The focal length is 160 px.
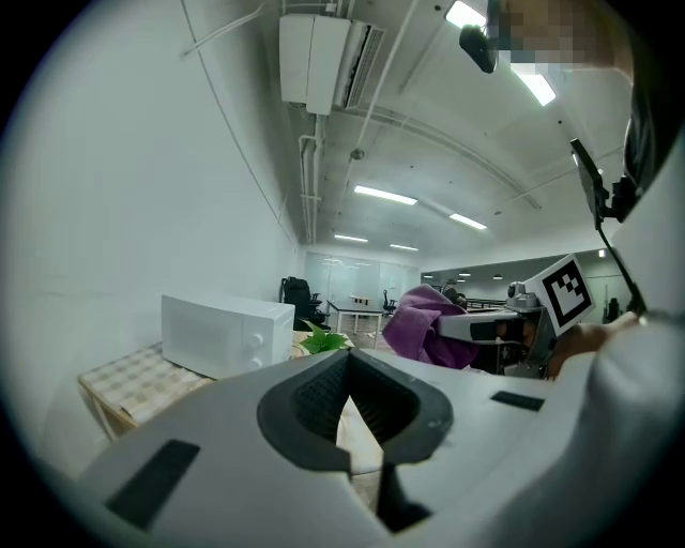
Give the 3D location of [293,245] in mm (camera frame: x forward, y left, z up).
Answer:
(4574, 1507, 735)

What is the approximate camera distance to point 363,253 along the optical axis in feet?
20.09

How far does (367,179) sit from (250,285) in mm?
3305

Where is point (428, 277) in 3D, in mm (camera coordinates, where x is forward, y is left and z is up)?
(5601, -3083, -262)

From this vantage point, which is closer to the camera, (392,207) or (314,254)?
(392,207)

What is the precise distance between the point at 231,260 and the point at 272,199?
128.2 cm

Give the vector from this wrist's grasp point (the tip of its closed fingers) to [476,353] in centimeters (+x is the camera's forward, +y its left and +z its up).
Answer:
(4.1, -15.1, -4.8)

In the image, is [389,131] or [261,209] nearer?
[261,209]

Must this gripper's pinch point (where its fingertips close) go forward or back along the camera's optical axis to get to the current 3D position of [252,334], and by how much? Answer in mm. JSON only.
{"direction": "forward", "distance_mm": 304}

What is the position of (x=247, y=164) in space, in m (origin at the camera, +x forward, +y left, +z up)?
(1.244, 0.933, 1.020)

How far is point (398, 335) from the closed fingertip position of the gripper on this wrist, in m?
0.10

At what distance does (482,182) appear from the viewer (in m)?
2.61

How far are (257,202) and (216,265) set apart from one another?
0.97m

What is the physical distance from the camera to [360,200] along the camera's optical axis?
4346mm

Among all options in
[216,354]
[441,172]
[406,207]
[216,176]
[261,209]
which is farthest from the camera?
[406,207]

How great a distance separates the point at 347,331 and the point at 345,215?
3.71 meters

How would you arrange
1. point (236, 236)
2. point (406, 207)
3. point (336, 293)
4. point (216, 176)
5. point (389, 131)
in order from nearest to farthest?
point (216, 176)
point (236, 236)
point (389, 131)
point (406, 207)
point (336, 293)

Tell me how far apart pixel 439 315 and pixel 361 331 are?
4.06 m

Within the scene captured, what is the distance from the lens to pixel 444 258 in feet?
17.37

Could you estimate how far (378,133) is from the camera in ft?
7.21

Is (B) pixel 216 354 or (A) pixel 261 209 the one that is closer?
(B) pixel 216 354

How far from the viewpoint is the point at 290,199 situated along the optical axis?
327.1 centimetres

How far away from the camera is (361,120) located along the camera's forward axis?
198.7 centimetres

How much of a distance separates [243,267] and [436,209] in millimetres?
4819

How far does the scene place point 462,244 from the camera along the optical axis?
15.932ft

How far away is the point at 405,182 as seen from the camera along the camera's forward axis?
3.37m

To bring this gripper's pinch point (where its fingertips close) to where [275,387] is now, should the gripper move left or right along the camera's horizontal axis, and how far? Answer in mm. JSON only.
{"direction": "left", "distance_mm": 36}
